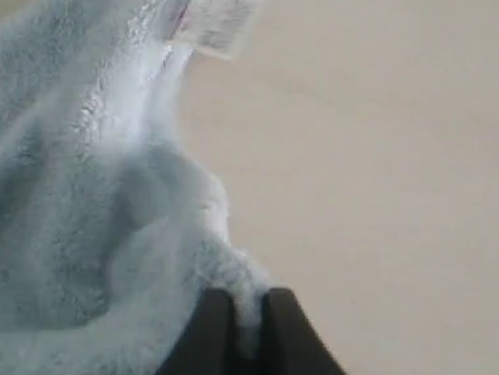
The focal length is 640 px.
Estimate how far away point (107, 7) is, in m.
0.30
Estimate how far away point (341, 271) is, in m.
0.33
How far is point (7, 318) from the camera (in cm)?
27.7
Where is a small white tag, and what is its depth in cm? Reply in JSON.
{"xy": [216, 21], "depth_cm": 33.3}
